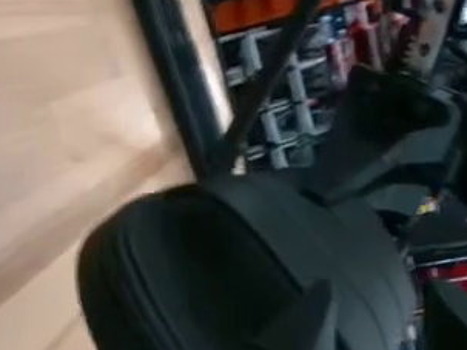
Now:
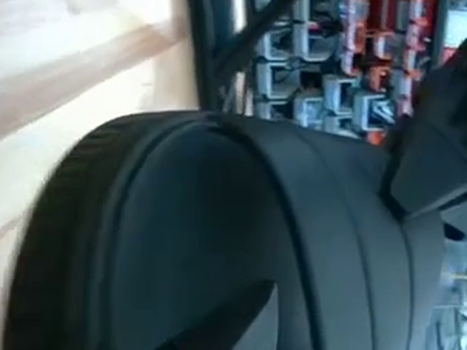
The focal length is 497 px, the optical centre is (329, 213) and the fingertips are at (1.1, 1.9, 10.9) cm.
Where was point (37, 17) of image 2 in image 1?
[49, 174]
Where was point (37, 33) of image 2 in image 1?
[51, 186]
